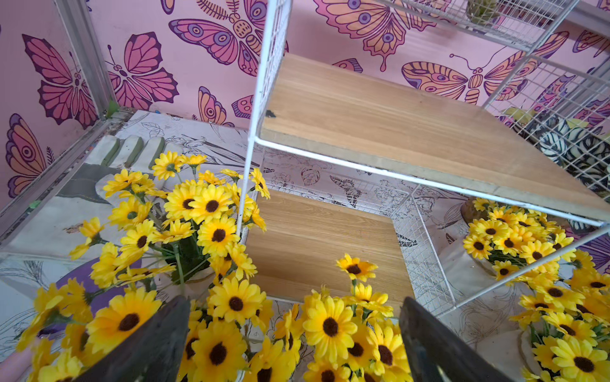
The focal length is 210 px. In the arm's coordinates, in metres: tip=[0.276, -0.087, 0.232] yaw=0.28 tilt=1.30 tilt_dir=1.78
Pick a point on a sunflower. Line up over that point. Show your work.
Sunflower: pixel (130, 309)
Going straight down, the gripper lands at: (267, 351)
Gap right in the picture ≈ -0.093 m
Gap up in the picture ≈ 0.016 m
Picture right, in the arm's axes = (cos(yaw), sin(yaw)) = (cos(0.28), sin(0.28)) = (0.961, 0.276)
Picture up, in the arm's axes = (-sin(yaw), cos(yaw)) = (-0.276, 0.961)
Move = gap right × picture right + gap up × picture up = -0.093 × (0.961, 0.276) + 0.016 × (-0.276, 0.961) = (-0.094, -0.010) m
New position = tip + move = (0.276, -0.087) + (-0.094, -0.010) = (0.182, -0.097) m
Distance to move = √((-0.094)² + (-0.010)²) = 0.095 m
Lined up before moving (within 0.02 m)? 0.095 ≥ 0.02, so no
